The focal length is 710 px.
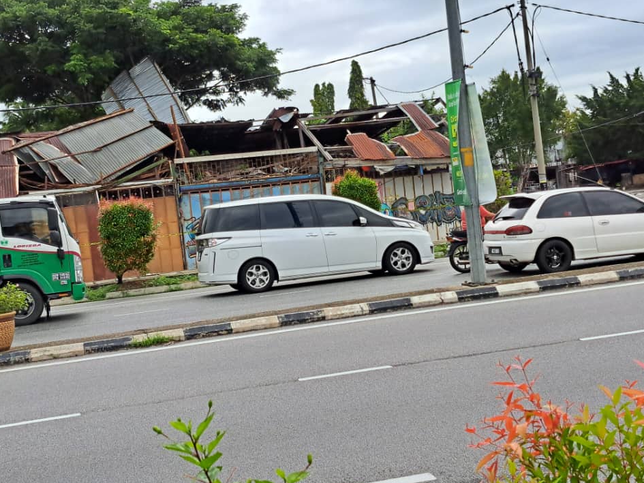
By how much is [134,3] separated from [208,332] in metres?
31.0

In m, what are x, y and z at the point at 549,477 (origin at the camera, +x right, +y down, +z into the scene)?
(0.70, 0.72, 2.19)

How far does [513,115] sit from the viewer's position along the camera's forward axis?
2476 inches

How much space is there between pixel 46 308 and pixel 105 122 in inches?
489

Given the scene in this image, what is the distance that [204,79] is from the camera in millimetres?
37306

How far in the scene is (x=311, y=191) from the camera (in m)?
23.7

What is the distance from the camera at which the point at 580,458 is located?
211 centimetres

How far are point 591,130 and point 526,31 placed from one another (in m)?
42.2

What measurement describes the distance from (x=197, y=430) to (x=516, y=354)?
18.2ft

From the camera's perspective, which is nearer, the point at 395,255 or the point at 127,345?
the point at 127,345

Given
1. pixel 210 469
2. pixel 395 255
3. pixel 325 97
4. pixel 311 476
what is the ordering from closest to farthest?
pixel 210 469 → pixel 311 476 → pixel 395 255 → pixel 325 97

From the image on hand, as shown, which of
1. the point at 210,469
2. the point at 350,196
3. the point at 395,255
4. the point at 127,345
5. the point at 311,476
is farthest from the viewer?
the point at 350,196

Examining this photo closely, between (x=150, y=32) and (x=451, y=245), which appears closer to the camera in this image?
(x=451, y=245)

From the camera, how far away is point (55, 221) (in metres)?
13.5

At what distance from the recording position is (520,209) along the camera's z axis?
13.1 m

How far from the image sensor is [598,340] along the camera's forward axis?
7403 millimetres

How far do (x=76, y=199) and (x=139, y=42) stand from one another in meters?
15.1

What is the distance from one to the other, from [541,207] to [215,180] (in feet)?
41.2

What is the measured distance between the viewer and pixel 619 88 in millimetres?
64306

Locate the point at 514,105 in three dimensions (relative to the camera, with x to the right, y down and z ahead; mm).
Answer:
(17016, -11968, 62784)

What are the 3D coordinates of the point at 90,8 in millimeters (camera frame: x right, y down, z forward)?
(-11084, -11150, 33864)

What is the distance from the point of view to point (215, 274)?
1453 cm
